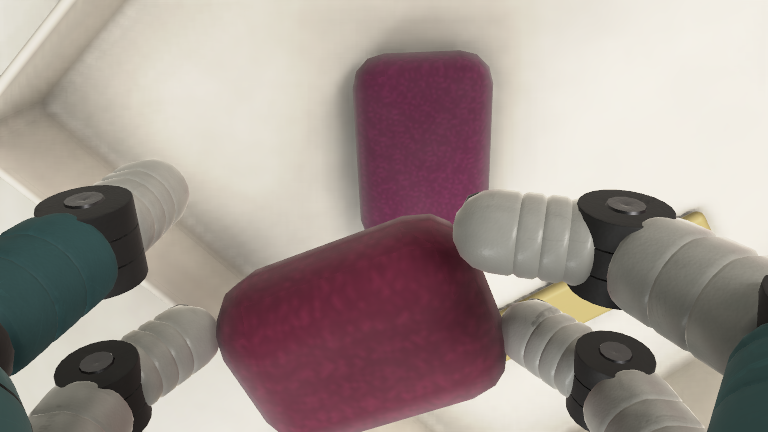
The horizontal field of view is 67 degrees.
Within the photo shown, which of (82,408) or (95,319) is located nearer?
(82,408)

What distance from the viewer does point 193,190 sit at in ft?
0.93

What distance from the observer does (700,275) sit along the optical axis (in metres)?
0.08

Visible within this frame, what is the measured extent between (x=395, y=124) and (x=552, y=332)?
13.0cm

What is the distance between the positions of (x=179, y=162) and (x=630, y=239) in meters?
0.23

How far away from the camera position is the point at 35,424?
0.10m

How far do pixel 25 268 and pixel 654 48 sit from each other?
0.840ft

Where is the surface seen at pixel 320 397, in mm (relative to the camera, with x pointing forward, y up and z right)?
(134, -42, -15)

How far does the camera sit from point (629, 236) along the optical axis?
93 millimetres

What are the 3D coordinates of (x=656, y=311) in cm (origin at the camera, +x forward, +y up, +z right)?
(8.8, -1.5, 4.1)

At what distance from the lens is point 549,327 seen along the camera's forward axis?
13.1 centimetres

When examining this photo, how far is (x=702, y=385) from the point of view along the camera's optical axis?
31.0 centimetres

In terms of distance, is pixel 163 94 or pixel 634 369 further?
pixel 163 94

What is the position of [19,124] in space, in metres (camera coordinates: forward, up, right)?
(0.242, 0.038, -0.153)

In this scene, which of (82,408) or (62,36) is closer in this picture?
(82,408)

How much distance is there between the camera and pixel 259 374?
132mm

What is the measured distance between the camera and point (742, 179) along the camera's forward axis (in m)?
0.28

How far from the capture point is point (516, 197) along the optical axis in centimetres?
10.4

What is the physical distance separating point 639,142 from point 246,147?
187 millimetres

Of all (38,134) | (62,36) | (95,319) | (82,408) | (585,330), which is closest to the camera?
(82,408)

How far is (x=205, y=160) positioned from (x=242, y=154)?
0.02 meters

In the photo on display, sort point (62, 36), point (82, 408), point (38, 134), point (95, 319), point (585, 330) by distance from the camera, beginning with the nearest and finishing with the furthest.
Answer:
point (82, 408)
point (585, 330)
point (62, 36)
point (38, 134)
point (95, 319)
